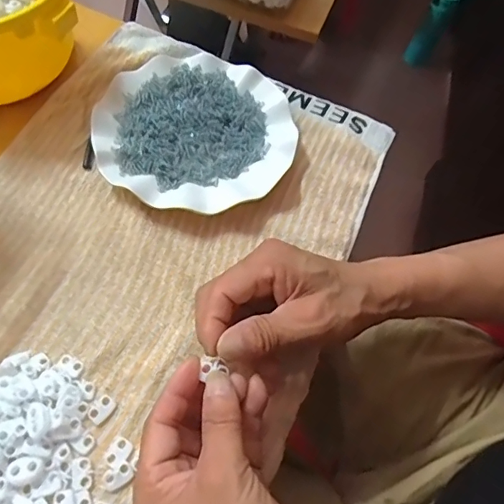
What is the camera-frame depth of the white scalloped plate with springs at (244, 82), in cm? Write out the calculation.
Opposite edges: (90, 135), (299, 135)
Physical size across the view ≈ 19.6 cm
Size in pixels = 299 - 90 = 209 px
Focal length ≈ 470 px
Depth = focal length × physical size / size in pixels = 470 × 19.6 / 209 = 44.1 cm
